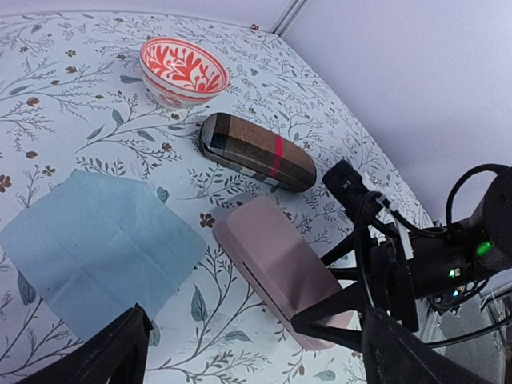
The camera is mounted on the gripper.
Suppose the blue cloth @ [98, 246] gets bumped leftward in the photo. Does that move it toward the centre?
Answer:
no
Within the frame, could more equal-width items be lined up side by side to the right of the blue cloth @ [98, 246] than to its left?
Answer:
yes
